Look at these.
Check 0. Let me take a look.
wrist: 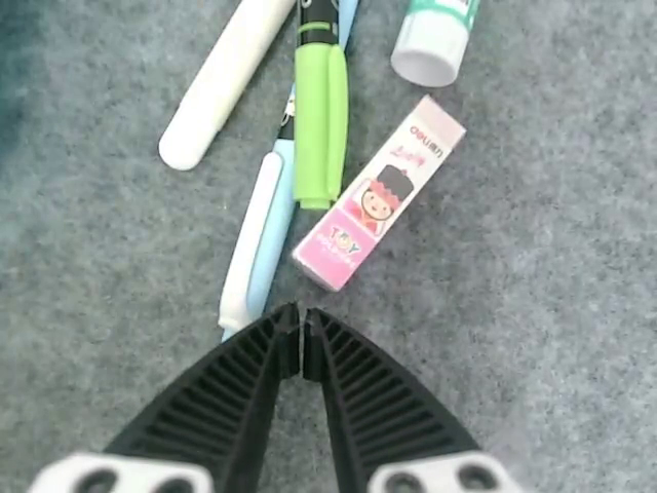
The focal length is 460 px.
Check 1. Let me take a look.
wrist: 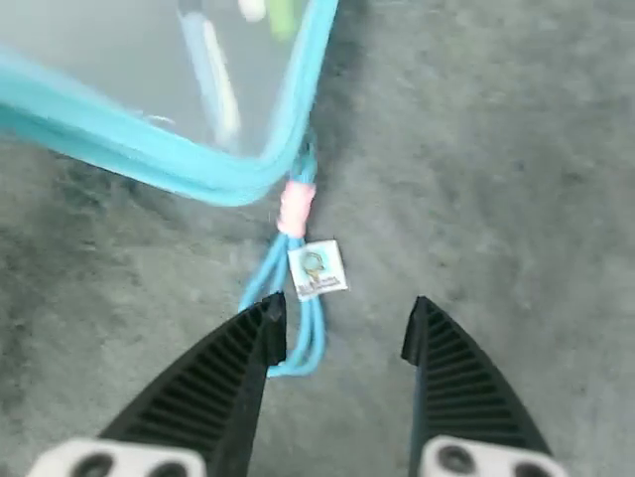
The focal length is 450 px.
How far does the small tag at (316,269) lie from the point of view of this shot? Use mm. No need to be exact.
That's 252 mm.
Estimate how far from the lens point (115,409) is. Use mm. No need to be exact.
Point (115,409) sits about 258 mm away.
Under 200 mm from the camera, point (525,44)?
no
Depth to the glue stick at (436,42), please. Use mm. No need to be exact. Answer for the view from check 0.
The glue stick at (436,42) sits about 126 mm away.
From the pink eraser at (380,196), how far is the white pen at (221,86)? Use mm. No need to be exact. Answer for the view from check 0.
It comes to 52 mm.
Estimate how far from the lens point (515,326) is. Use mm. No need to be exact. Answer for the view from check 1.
265 mm, roughly.
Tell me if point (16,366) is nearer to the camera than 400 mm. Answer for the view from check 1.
yes
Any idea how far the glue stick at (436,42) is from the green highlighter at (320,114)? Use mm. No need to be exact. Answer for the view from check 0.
Around 40 mm.
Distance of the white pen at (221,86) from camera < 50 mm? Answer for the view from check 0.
no
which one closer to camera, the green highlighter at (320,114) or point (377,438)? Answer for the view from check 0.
Pretty sure it's point (377,438).
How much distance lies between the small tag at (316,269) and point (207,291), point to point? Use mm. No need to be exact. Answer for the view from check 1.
That's roughly 61 mm.
